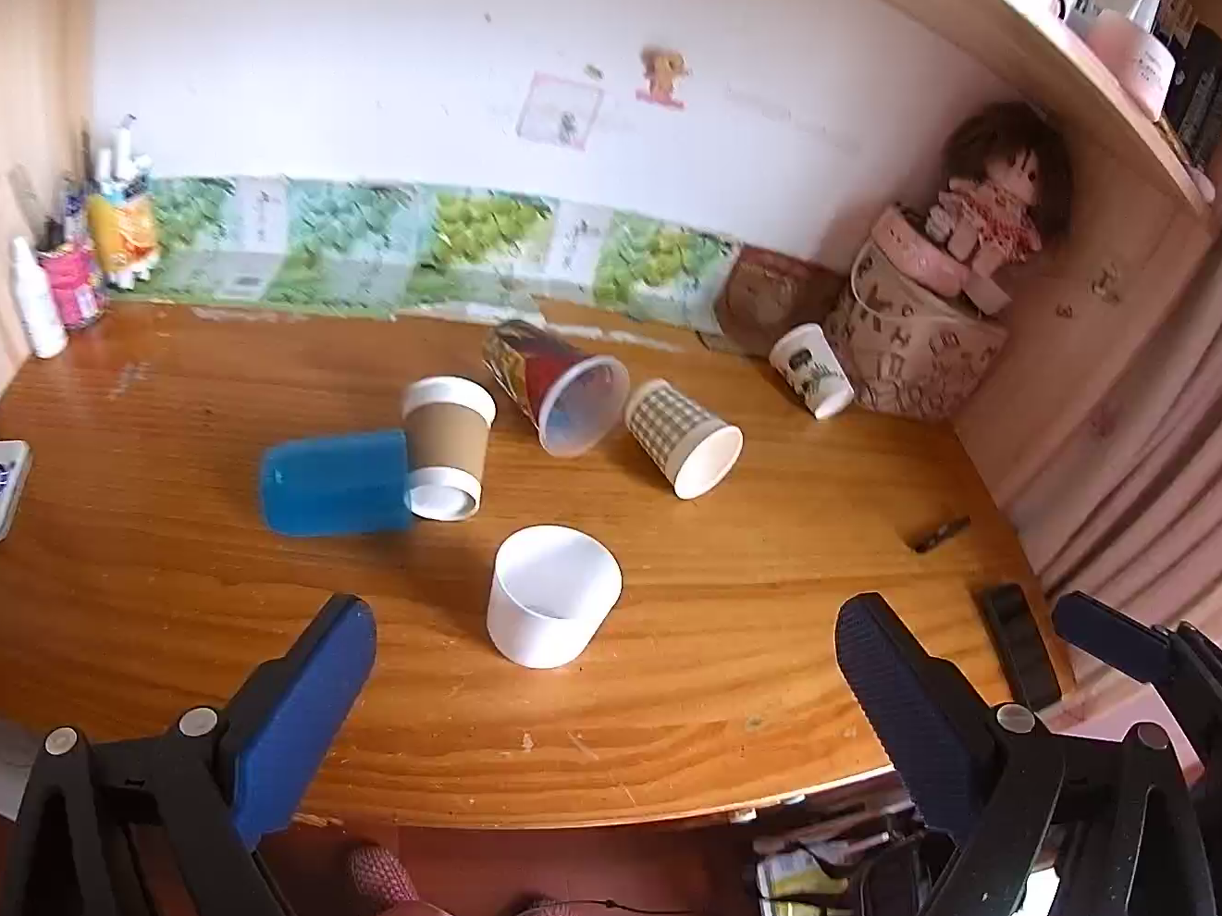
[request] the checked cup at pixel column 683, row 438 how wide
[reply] 6.2 centimeters.
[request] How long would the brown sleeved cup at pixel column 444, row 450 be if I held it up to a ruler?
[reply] 10.4 centimeters.
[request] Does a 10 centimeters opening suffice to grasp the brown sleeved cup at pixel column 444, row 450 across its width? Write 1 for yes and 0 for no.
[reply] 1
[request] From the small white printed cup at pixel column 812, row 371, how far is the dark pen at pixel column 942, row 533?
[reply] 22.4 centimeters.
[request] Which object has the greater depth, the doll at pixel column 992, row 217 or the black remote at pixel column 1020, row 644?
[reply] The doll.
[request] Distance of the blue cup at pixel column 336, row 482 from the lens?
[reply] 33.3 centimeters.
